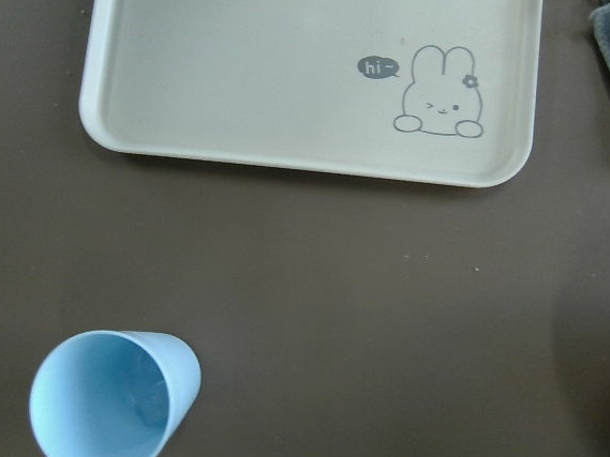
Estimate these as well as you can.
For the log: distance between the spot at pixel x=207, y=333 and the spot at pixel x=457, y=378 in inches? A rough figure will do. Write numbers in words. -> Seven inches.
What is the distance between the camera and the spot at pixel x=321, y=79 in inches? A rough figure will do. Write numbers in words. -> Fourteen inches.
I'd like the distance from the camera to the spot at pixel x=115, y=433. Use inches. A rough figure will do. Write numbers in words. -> Twelve inches.
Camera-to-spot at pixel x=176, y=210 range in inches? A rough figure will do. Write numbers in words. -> Fourteen inches.
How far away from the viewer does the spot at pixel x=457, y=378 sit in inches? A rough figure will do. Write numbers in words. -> Thirteen inches.
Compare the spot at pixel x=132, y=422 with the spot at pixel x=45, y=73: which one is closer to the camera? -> The spot at pixel x=132, y=422.
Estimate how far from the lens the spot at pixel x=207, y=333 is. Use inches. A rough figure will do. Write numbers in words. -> Thirteen inches.
